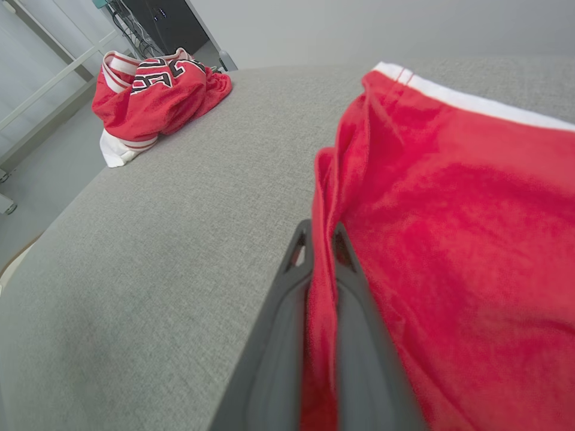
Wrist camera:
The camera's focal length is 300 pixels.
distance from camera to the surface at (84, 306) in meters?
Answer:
0.267
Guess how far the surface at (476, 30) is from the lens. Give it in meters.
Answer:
0.432
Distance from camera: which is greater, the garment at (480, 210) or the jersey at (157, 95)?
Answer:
jersey
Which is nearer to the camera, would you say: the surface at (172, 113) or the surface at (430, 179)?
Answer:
surface at (430, 179)
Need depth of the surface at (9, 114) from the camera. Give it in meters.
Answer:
2.897
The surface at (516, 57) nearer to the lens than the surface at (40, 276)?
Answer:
Yes
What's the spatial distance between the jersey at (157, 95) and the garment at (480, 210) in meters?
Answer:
0.371
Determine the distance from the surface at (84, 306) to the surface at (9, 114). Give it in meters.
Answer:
3.710
